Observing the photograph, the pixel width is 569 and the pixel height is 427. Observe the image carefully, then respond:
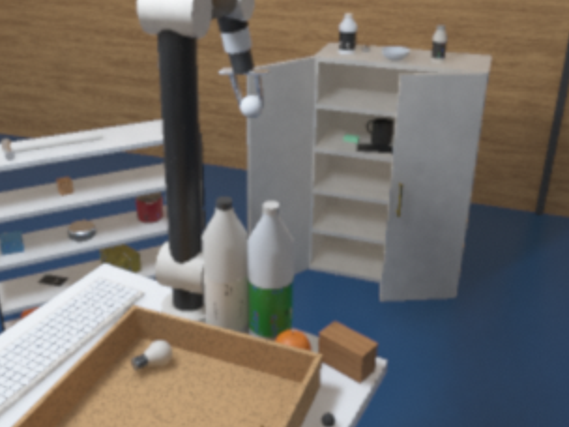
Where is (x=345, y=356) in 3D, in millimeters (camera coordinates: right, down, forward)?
(114, 269, 1265)

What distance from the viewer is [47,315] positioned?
1.41 meters

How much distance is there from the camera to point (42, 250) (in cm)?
200.0

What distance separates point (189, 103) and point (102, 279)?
0.54 meters

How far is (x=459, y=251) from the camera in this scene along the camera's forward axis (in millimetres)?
2547

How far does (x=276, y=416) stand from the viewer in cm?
118.4

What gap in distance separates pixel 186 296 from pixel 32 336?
31.7cm

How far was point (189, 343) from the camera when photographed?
132.3cm

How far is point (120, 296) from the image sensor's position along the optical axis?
4.831 feet

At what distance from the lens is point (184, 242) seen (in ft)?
4.33

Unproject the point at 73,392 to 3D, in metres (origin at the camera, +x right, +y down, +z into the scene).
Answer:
(-0.375, 0.319, 1.187)

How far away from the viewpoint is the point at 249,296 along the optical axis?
130.4cm

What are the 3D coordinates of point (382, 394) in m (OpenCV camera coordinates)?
(0.314, 0.580, 2.171)

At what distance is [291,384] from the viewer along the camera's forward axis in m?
1.26
